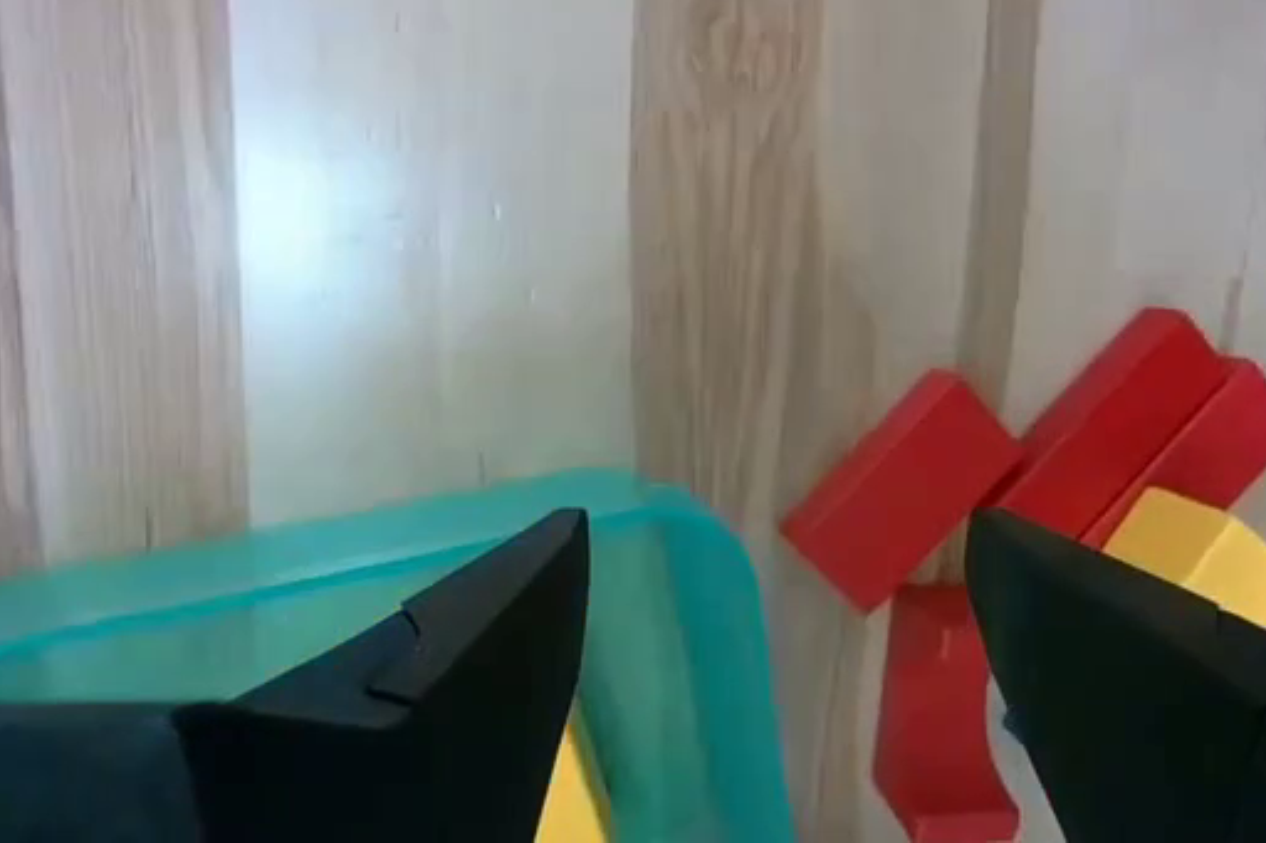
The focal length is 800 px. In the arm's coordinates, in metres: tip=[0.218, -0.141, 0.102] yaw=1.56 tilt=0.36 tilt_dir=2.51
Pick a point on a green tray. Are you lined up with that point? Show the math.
Green tray: pixel (639, 520)
Where the gripper would land: (658, 460)
Gap right in the image ≈ -0.005 m
Gap up in the image ≈ -0.015 m
Image right, in the arm's axes = (cos(yaw), sin(yaw)) = (cos(1.56), sin(1.56)) = (0.011, 1.000)
Image up, in the arm's axes = (-sin(yaw), cos(yaw)) = (-1.000, 0.011)
Move = gap right · image right + gap up · image up = -0.005 · (0.011, 1.000) + (-0.015) · (-1.000, 0.011) = (0.015, -0.005) m
New position = tip + move = (0.218, -0.141) + (0.015, -0.005) = (0.233, -0.146) m
Length of the move = √(0.015² + (-0.005)²) = 0.016 m
Lined up (within 0.02 m)? 0.016 < 0.02, so yes
